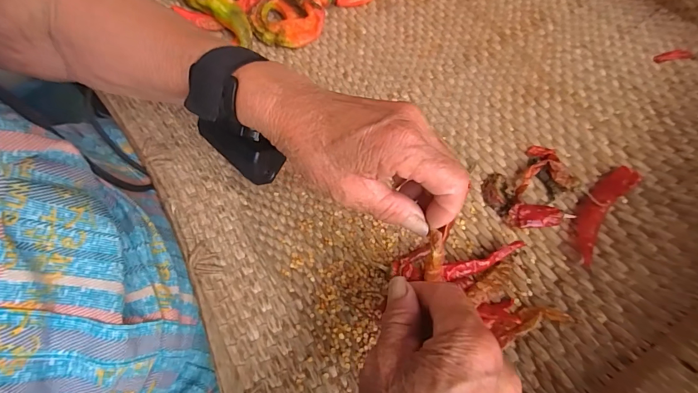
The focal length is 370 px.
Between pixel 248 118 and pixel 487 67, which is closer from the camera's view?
pixel 248 118

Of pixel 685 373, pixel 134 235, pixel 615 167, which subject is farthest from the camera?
pixel 615 167

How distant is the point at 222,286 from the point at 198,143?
142 millimetres

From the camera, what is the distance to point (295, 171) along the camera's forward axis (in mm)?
353

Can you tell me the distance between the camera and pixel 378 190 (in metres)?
0.218

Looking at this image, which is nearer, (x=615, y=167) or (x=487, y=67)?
(x=615, y=167)

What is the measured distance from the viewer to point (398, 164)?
0.647ft

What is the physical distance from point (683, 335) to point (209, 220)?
0.335 metres

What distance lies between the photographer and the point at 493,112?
1.208 feet

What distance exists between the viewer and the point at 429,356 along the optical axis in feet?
0.542

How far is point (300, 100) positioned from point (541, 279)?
0.760 feet

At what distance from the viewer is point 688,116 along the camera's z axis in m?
0.349

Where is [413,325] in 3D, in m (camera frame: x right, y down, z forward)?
(0.034, 0.068, 0.196)

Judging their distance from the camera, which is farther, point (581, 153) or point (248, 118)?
point (581, 153)

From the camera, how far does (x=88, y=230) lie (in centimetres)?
22.3

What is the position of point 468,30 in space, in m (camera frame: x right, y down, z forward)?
(0.132, -0.184, 0.412)

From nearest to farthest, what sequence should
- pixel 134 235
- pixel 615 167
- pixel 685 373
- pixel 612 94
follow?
pixel 685 373, pixel 134 235, pixel 615 167, pixel 612 94

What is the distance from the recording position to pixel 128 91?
265 mm

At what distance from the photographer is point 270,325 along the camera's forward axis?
0.287m

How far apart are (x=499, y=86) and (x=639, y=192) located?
0.514 ft

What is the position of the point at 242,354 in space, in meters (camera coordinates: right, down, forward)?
(-0.078, 0.117, 0.275)

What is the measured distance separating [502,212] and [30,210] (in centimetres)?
32.7

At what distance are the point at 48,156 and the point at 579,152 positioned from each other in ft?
1.355
